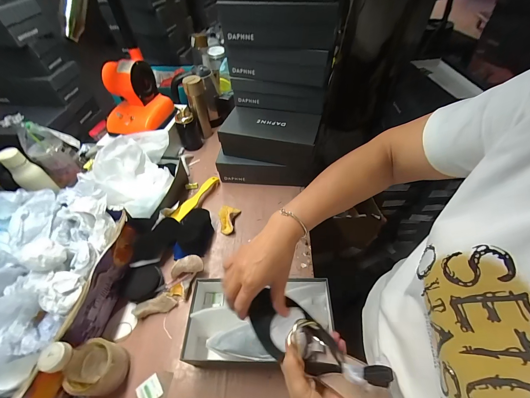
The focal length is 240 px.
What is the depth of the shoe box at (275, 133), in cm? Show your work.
Edges: (218, 131), (315, 142)
Actual span ≈ 31.7 cm
Apparent span = sqrt((315 - 218)^2 + (142 - 131)^2) = 98 px
Depth = focal length * actual span / apparent span = 240 * 31.7 / 98 = 77.6 cm
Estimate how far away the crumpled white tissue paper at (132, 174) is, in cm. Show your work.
Edges: (133, 134), (133, 218)
Actual span ≈ 25.2 cm
Apparent span = 218 - 134 = 84 px
Depth = focal length * actual span / apparent span = 240 * 25.2 / 84 = 72.0 cm
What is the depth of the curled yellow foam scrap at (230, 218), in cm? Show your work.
Edges: (232, 207), (222, 234)
Actual span ≈ 8.9 cm
Apparent span = sqrt((232 - 222)^2 + (234 - 207)^2) = 29 px
Depth = focal length * actual span / apparent span = 240 * 8.9 / 29 = 73.7 cm
